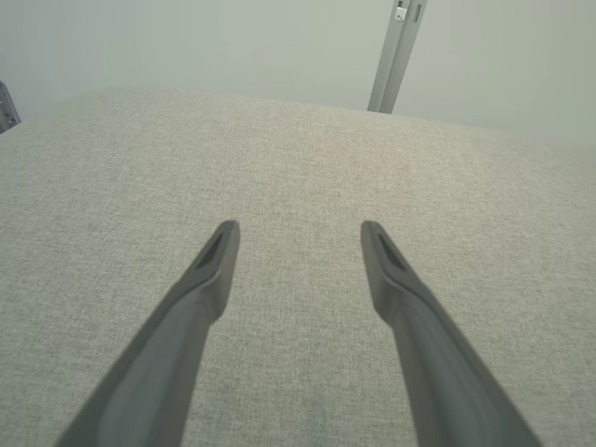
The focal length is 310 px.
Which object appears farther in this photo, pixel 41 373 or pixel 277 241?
pixel 277 241

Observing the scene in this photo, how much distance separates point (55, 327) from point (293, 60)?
710mm

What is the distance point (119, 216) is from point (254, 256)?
10.9 cm

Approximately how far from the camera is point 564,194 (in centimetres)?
31.5

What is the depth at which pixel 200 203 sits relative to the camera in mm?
243

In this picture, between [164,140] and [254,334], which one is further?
[164,140]

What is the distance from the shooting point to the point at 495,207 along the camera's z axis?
0.281 m

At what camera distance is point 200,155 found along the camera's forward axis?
29.3 cm

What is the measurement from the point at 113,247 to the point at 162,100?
282 millimetres

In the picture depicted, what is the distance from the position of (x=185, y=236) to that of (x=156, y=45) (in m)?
0.687

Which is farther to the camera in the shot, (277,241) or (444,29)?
(444,29)

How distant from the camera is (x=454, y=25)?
65.4 cm

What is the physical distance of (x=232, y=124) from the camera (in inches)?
13.88

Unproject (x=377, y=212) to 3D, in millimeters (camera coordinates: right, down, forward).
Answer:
(68, -10, 257)

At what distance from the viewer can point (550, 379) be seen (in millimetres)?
178

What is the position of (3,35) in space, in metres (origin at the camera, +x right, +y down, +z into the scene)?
(-0.724, -0.461, 0.670)

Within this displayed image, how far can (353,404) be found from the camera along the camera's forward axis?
16.1 cm

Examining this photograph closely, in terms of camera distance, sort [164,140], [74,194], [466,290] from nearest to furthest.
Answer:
[466,290], [74,194], [164,140]

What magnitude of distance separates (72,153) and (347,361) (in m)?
0.305

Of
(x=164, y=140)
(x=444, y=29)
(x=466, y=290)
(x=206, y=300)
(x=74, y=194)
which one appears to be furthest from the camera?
(x=444, y=29)

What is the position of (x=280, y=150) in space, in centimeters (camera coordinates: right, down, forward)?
(-1.7, -7.7, 31.5)

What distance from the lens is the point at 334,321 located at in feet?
0.613

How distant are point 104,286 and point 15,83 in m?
0.950
